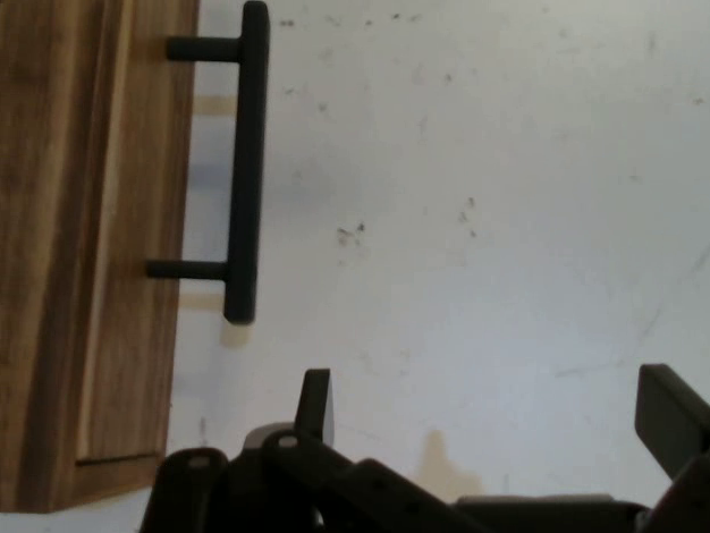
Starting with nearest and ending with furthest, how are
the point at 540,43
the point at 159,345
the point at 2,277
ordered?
the point at 2,277 < the point at 159,345 < the point at 540,43

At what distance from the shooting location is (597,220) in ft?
1.38

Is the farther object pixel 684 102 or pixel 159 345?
pixel 684 102

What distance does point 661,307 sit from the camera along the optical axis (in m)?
0.41

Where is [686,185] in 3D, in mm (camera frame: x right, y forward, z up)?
(202, 422, 50)

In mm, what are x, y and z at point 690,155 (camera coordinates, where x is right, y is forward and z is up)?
(206, 427, 68)

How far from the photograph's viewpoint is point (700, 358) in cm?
39.8

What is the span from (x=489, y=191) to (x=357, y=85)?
0.11 metres

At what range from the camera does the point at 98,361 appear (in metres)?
0.29

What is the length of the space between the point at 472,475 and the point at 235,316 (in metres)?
0.16

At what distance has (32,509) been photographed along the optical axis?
26.6cm

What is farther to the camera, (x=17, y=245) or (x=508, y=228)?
(x=508, y=228)

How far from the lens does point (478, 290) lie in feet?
1.36

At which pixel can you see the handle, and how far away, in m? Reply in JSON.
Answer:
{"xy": [244, 166], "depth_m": 0.359}

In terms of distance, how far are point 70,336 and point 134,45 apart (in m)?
0.14

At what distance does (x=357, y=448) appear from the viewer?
39.6 cm

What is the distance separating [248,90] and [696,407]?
0.29 meters

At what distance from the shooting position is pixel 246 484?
0.12 meters
